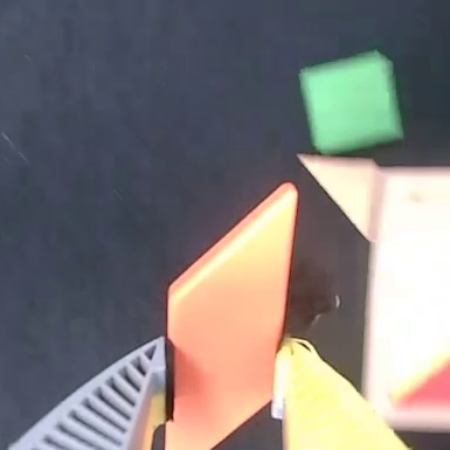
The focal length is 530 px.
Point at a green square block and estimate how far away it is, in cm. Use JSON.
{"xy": [353, 103], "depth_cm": 23.0}
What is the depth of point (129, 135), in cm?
24.2
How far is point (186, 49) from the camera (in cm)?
23.7
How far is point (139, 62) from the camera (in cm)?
23.8
